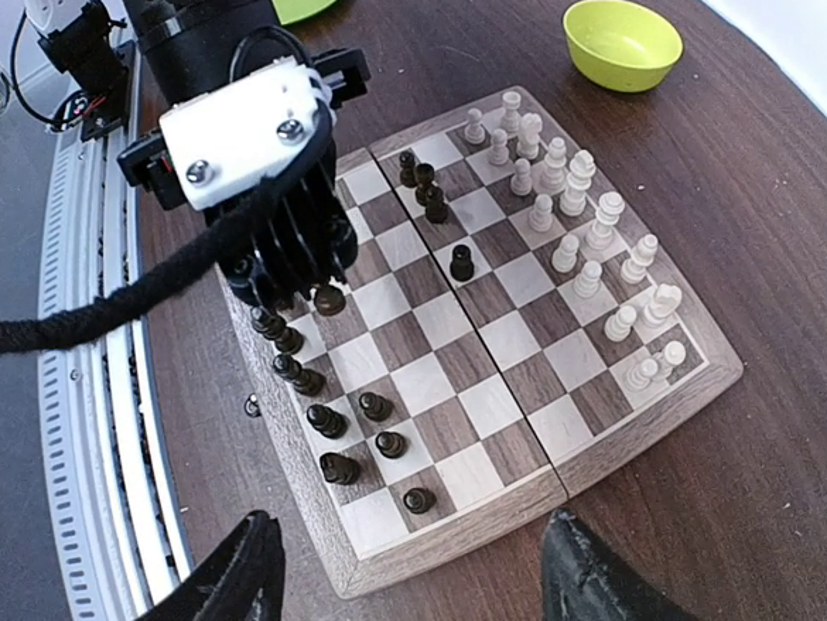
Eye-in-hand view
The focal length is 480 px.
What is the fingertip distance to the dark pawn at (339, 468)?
6.1 in
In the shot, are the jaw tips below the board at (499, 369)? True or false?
true
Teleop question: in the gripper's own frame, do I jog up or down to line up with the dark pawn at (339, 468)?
down
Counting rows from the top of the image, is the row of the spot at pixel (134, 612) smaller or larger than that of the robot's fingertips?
larger
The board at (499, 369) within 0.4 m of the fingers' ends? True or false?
true
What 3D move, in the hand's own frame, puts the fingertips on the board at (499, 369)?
right 2.2 in; down 2.9 in; forward 6.7 in
